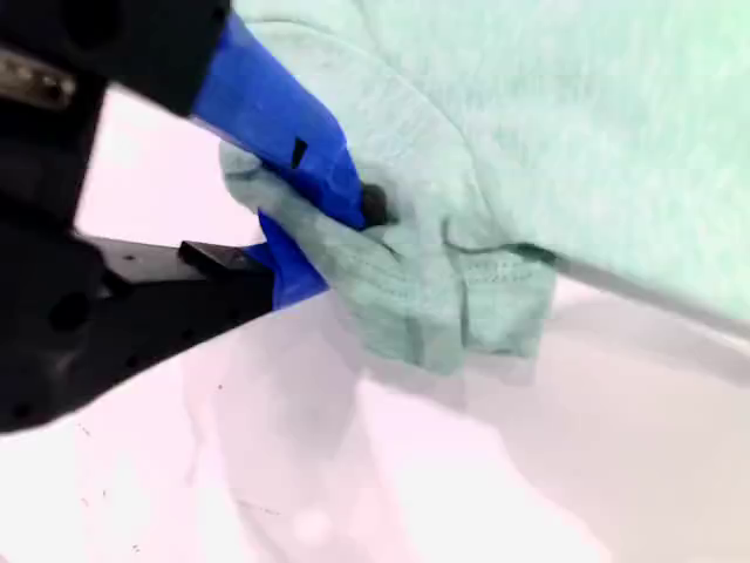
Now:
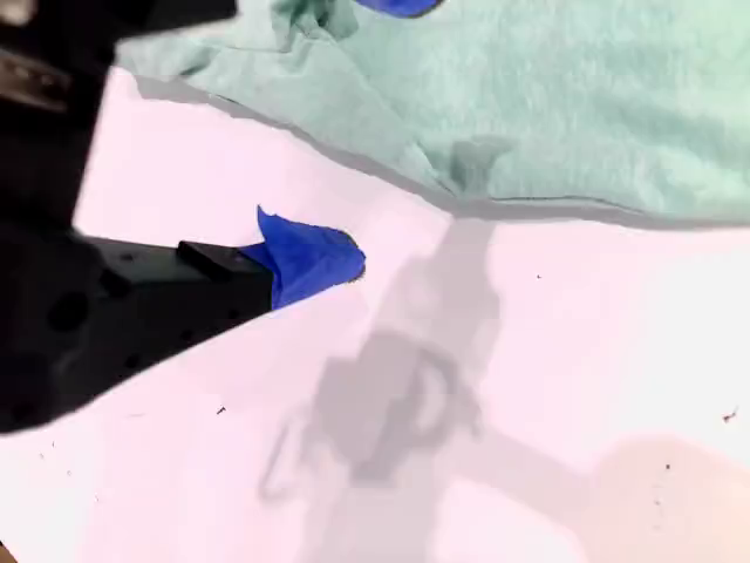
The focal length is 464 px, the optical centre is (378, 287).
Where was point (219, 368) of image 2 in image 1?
[518, 469]
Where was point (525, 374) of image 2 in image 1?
out of view
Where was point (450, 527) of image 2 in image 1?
out of view
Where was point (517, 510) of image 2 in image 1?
out of view
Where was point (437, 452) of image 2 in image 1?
out of view
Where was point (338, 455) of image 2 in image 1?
out of view
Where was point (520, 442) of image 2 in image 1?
out of view
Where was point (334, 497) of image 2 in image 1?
out of view
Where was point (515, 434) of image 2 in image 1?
out of view
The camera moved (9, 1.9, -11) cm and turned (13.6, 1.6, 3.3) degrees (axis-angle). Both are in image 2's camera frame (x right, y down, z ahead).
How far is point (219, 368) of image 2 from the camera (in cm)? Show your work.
Match in image 1: (518, 469)
Lens distortion: small
Corrected for the turn = (518, 469) rotated by (-13.6, -1.6, -3.3) degrees = (536, 600)
Parallax in x = 536 - 219 = 317 px
Pixels from centre = 536 - 378 = 158 px
Depth = (focal length * move right - pixels from centre * move ahead) / parallax = (464 * 9 - 158 * (-11)) / 317 = (4176 - (-1738)) / 317 = 5914 / 317 = 18.7 cm
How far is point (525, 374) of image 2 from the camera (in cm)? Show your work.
Match in image 1: out of view, so can't triangulate
Depth: about 11.8 cm
